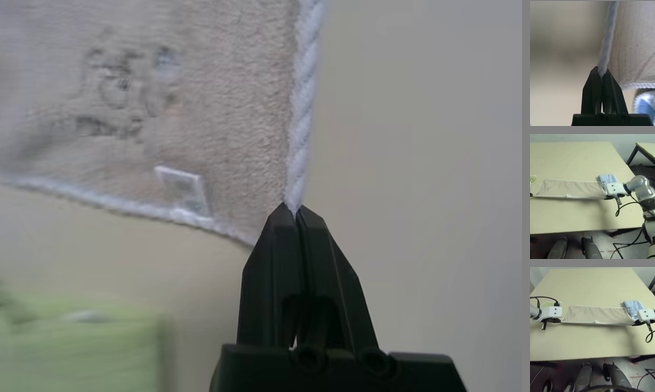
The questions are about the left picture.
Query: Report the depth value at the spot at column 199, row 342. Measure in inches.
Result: about 7.5 in
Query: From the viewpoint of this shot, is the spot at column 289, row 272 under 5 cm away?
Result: no
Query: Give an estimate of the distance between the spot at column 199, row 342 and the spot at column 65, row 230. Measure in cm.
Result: about 10.4 cm
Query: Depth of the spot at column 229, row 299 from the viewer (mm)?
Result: about 189 mm
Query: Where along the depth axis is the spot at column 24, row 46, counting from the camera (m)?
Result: about 0.173 m
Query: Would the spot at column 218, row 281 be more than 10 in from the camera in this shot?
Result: no
